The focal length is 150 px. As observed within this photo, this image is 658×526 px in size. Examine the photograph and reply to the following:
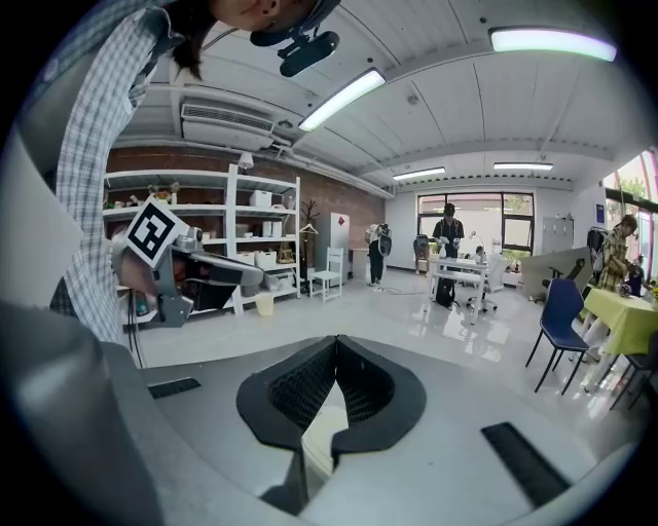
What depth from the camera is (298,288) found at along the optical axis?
8.237ft

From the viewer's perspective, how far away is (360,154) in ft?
9.496

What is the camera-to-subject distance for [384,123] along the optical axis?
1870 mm

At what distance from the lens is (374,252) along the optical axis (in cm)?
322.7

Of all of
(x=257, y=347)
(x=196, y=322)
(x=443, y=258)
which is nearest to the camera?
(x=257, y=347)

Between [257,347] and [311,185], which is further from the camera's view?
[311,185]

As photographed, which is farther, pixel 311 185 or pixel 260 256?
pixel 311 185

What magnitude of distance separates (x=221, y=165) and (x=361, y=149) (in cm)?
255.8

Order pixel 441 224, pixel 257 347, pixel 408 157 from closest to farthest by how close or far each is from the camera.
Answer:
pixel 257 347 < pixel 441 224 < pixel 408 157

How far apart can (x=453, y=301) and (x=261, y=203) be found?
3.439m

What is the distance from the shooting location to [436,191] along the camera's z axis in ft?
13.050

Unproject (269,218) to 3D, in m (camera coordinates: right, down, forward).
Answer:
(-1.190, -0.787, 2.544)

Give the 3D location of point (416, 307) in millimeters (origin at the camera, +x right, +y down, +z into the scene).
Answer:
(1220, 690, 2203)

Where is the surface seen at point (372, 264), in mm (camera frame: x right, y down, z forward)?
(753, 32, 3297)

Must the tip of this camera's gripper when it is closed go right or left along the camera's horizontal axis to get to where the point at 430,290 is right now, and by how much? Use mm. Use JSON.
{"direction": "right", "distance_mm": 1326}

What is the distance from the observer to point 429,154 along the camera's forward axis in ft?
7.767

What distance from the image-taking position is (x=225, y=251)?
6.577 ft

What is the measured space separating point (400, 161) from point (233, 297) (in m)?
3.856

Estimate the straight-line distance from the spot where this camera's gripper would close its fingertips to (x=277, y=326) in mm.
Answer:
1851

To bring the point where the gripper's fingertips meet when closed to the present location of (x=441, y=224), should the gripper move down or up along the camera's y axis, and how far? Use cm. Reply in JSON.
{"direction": "up", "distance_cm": 70.6}

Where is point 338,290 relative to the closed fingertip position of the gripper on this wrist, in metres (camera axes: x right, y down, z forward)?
(0.028, 0.477, 2.884)

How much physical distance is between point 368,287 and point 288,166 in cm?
293.3

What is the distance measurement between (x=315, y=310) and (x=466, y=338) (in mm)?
1915

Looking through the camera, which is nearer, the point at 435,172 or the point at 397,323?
the point at 397,323

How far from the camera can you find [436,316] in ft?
6.140

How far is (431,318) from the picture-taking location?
5.994 feet

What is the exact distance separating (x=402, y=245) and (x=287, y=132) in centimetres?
443.8
